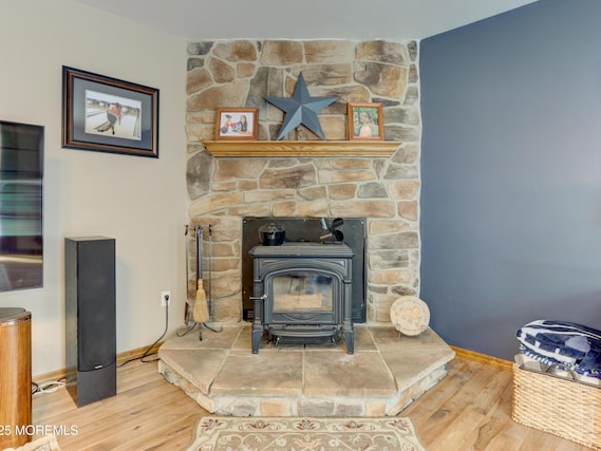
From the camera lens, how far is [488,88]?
251 cm

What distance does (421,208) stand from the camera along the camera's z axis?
113 inches

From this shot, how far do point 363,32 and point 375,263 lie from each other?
6.10ft

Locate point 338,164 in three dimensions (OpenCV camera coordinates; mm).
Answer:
(319, -510, 2880)

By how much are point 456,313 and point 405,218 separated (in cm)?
85

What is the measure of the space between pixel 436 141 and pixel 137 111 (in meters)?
2.35

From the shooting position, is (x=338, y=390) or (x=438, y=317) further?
(x=438, y=317)

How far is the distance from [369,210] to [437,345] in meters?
1.15

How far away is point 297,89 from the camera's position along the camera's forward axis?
112 inches

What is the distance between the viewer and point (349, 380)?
6.55 feet

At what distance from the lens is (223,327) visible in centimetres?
287

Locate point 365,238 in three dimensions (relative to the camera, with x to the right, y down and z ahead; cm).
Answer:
(55, 11, 289)

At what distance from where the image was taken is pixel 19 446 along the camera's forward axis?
1630mm

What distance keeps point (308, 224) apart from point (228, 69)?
1454 mm

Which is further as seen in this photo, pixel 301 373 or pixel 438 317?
pixel 438 317

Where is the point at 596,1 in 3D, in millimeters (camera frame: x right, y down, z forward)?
(1807, -1367, 2066)

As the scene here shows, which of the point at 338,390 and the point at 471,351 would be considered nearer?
the point at 338,390

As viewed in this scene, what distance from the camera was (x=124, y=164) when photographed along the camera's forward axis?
2628mm

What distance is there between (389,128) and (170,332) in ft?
8.13

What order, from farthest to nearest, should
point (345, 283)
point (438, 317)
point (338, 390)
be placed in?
point (438, 317), point (345, 283), point (338, 390)

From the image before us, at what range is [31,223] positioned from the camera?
1939mm

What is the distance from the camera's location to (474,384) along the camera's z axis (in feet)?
7.39

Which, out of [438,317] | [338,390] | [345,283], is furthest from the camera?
[438,317]
